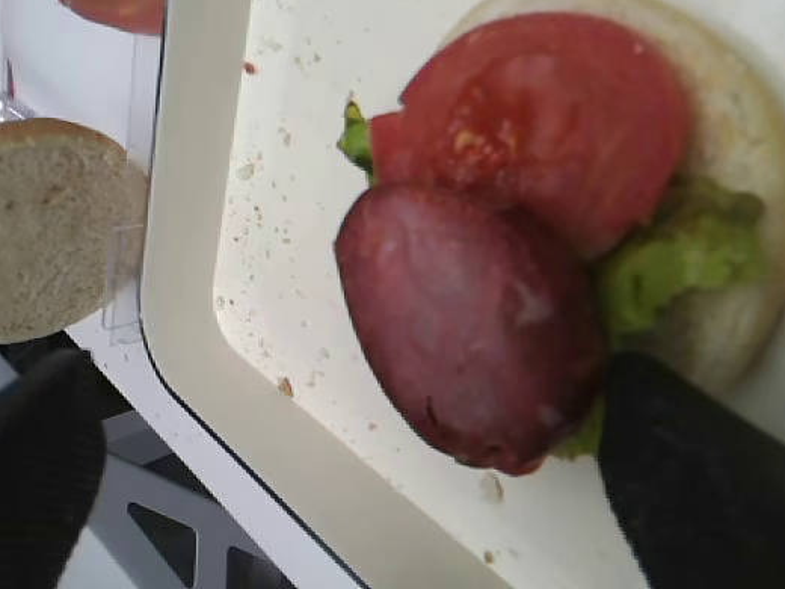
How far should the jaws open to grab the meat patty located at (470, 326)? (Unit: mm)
Somewhere near 58 mm.
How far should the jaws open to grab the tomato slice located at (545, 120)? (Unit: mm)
Somewhere near 34 mm.
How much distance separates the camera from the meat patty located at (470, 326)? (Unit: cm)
Roughly 13.0 cm from the viewpoint.
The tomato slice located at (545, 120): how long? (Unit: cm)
My estimate is 4.9 cm.
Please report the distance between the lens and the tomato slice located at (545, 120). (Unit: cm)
Roughly 13.0 cm.
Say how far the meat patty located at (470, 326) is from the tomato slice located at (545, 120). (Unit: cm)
Roughly 3.9 cm in a straight line.
